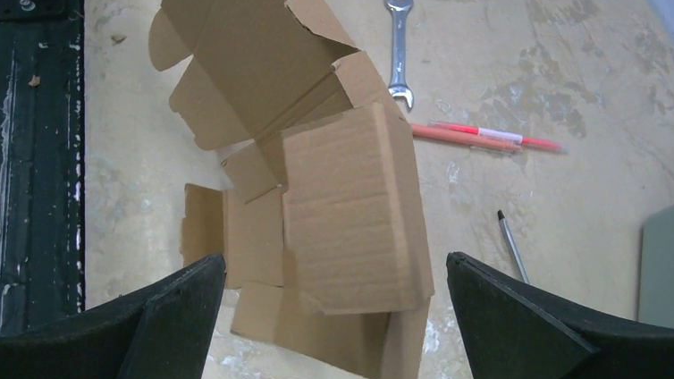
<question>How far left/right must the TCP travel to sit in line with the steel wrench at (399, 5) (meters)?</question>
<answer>It comes to 0.072 m right.</answer>
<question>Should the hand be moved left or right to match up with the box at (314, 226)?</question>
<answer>From what I can see, left.</answer>
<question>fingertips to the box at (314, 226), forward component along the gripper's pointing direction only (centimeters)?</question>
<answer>Approximately 2.2 cm.</answer>
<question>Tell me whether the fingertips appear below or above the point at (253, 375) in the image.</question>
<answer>In the image, the fingertips are above the point at (253, 375).</answer>
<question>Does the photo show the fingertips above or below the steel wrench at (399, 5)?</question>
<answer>In the photo, the fingertips are below the steel wrench at (399, 5).</answer>
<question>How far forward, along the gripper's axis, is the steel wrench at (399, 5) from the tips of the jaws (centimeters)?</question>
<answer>39.1 cm along the approach axis.</answer>
